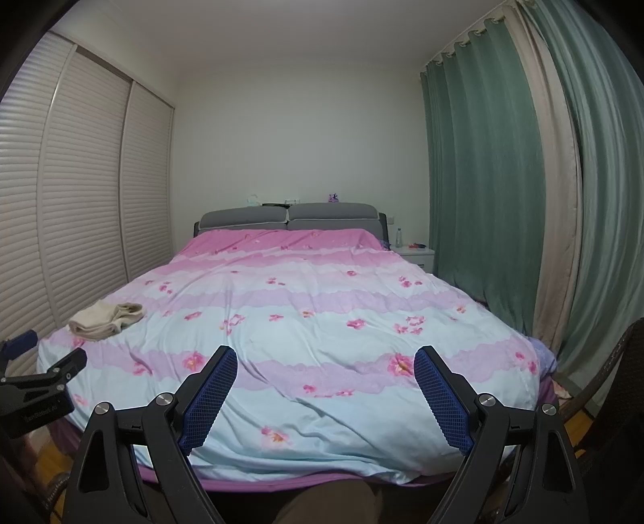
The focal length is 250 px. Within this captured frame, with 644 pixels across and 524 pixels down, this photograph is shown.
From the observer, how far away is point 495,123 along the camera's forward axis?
49.23 inches

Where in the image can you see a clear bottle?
[399, 238]

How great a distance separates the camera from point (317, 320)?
0.77 metres

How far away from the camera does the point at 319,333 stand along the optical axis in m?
0.71

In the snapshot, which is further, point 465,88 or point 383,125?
point 383,125

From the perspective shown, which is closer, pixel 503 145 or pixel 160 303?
pixel 160 303

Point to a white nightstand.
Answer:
[419,258]

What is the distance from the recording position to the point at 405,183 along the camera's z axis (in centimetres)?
243.9

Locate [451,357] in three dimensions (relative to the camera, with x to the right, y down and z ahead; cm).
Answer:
(32.6, 20.3, 55.7)

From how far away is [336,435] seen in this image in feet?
1.18

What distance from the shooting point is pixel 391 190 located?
8.060ft

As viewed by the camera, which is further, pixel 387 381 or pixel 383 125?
pixel 383 125

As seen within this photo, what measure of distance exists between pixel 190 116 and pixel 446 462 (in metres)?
3.29

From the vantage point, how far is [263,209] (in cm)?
222.8

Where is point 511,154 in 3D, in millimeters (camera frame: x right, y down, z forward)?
(1300, -857, 1203)

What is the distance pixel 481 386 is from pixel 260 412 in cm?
47.9

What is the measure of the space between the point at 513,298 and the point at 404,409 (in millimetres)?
1491

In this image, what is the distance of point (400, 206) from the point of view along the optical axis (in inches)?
98.66

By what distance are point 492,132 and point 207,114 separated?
9.115 ft
